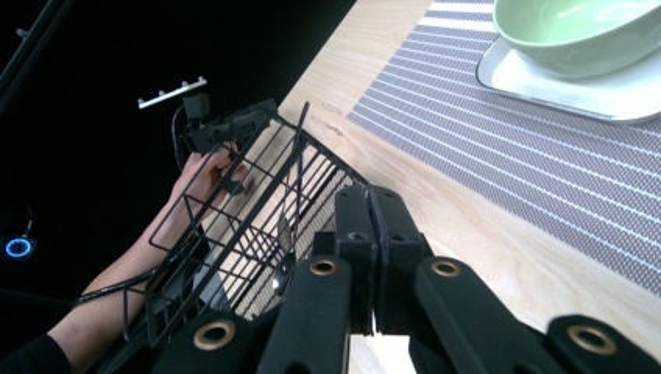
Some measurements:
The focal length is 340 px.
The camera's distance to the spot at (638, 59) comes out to 237 mm.
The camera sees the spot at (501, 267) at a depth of 242 mm.
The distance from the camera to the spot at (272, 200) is 476 mm.
